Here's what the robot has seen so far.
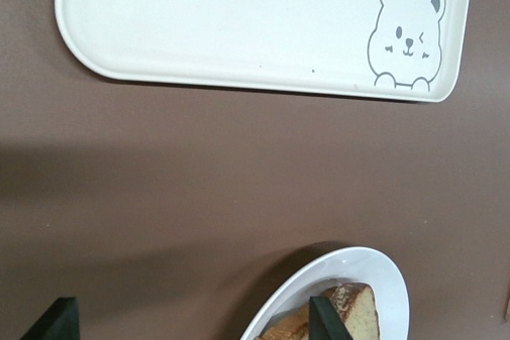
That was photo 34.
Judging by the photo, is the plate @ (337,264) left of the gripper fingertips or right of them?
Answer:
right
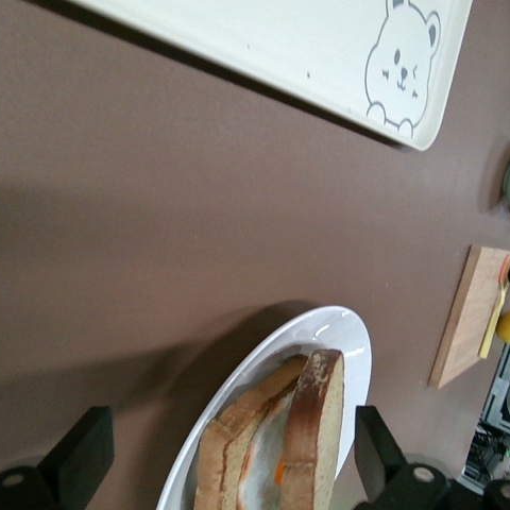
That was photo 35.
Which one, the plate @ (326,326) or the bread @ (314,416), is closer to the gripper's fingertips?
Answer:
the bread
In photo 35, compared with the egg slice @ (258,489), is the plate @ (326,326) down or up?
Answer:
up
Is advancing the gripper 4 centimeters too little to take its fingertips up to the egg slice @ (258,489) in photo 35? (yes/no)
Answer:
yes
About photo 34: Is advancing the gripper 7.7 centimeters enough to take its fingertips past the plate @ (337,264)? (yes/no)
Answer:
no
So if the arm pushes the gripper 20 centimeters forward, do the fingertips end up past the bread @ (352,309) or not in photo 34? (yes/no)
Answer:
yes
